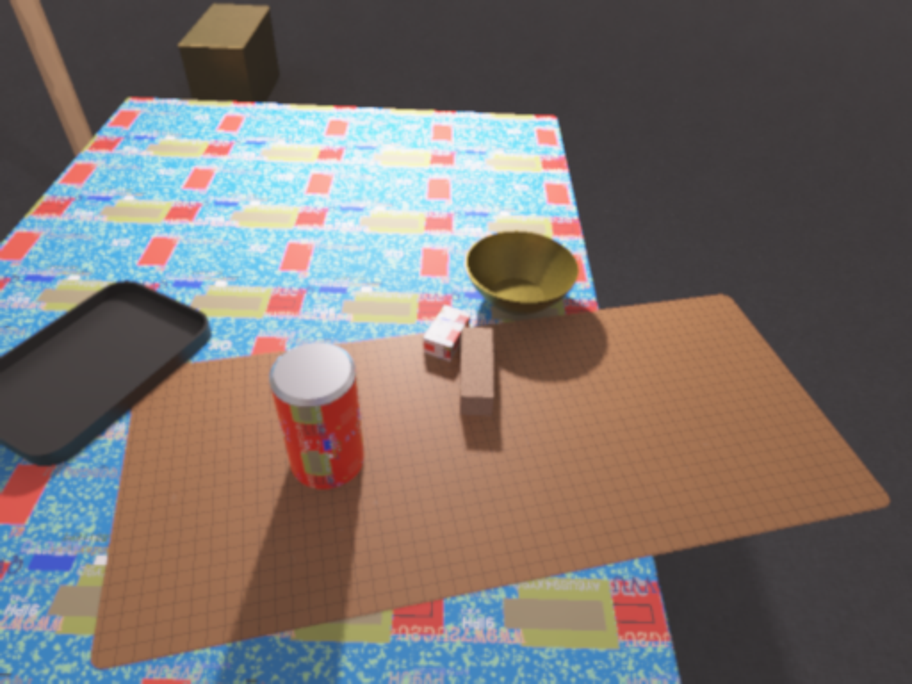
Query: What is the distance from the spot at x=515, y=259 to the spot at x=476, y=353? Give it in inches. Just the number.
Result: 7
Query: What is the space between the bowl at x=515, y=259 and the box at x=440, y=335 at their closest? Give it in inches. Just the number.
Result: 1
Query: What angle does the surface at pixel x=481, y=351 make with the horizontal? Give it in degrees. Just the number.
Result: 0
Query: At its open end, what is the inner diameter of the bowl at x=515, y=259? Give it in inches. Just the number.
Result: 5
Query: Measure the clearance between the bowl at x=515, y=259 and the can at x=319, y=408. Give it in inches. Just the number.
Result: 8
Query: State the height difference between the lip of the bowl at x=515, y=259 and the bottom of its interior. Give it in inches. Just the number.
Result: 2
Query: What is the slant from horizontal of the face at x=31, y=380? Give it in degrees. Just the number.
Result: 0
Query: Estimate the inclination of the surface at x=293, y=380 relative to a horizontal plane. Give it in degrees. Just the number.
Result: 0
